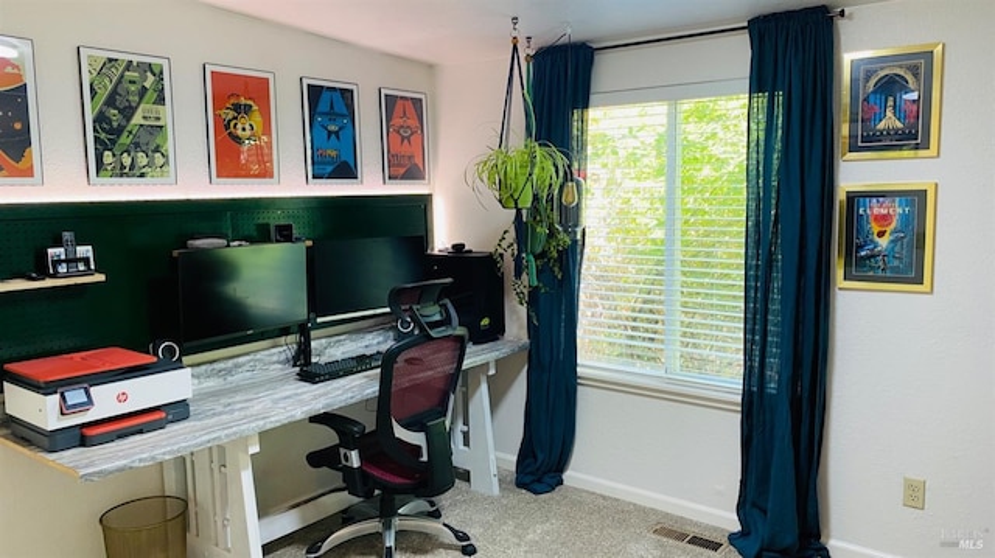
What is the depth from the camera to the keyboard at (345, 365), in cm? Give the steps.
Edges: (297, 376), (381, 361)
True size across the line of sight ≈ 37.3 cm
Size in the image = √((381 − 297)² + (376 − 361)²) = 85 px
Focal length ≈ 730 px
Distance from the camera = focal length × true size / size in the image = 730 × 37.3 / 85 = 320.3 cm
